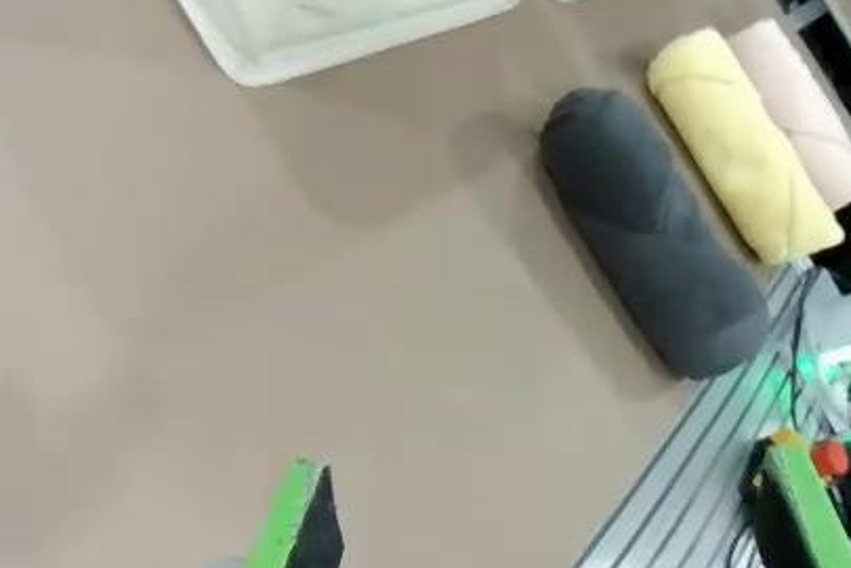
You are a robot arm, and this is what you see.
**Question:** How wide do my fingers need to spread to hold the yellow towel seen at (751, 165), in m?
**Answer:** 0.075 meters wide.

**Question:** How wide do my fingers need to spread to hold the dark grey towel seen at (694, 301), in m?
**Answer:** 0.073 meters wide.

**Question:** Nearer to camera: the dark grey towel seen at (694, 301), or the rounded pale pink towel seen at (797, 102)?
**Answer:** The nearer one is the dark grey towel.

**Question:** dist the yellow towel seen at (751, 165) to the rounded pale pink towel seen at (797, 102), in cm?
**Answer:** About 17.1 centimeters, straight-line.

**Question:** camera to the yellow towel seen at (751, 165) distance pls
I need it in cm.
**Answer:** It's 62.2 centimeters away.

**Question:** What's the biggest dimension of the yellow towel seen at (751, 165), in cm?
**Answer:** Roughly 21.3 centimeters at its longest.

